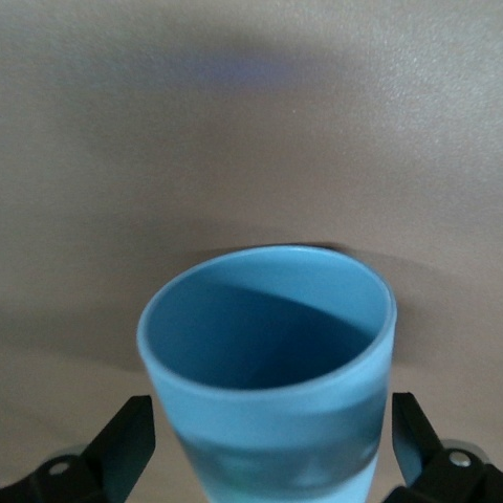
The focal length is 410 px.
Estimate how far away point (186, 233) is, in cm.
15.4
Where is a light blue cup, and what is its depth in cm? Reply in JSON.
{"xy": [266, 343], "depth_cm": 16.8}
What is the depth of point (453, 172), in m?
0.142
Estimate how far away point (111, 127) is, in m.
0.139
